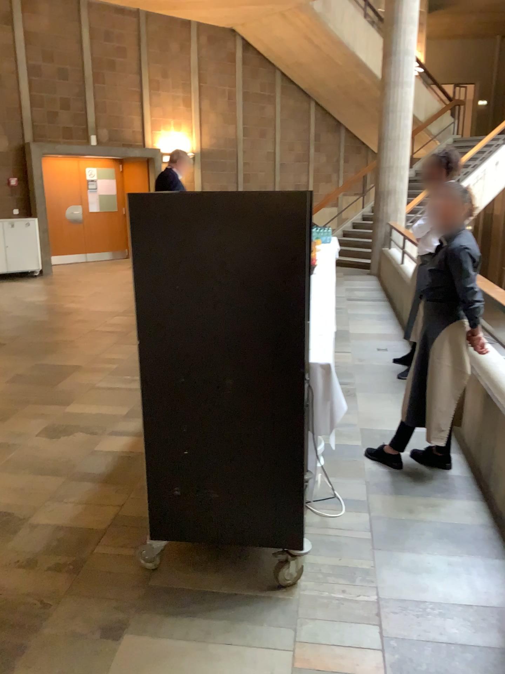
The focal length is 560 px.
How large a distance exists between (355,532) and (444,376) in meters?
0.92

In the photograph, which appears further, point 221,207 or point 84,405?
point 84,405

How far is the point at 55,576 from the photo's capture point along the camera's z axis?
2.30 meters

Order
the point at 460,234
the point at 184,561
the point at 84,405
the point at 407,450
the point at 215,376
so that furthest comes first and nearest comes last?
the point at 84,405
the point at 407,450
the point at 460,234
the point at 184,561
the point at 215,376

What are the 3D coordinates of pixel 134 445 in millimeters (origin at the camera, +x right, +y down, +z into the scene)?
(-736, 677, 3461)

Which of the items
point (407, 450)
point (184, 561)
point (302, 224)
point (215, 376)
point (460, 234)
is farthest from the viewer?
point (407, 450)

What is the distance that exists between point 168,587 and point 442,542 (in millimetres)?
1212

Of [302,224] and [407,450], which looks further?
[407,450]

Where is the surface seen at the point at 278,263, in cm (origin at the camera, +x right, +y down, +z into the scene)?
(9, -25, 193)

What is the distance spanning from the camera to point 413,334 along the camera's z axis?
298 centimetres

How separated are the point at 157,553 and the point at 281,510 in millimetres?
582

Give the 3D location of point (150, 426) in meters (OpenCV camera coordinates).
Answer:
(-0.39, 0.35, 2.14)

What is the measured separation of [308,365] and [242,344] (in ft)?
0.85

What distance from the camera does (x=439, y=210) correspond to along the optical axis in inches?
111

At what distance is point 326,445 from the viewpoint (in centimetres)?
331

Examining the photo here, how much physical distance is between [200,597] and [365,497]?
1.05 meters

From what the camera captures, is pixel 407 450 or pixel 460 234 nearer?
pixel 460 234

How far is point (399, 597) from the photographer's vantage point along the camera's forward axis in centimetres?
217

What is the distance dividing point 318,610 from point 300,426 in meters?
0.70

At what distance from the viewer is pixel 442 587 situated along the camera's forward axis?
7.30ft

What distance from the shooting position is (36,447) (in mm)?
3422

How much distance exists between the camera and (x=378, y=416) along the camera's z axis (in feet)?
12.6

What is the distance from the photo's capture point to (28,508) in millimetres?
2781
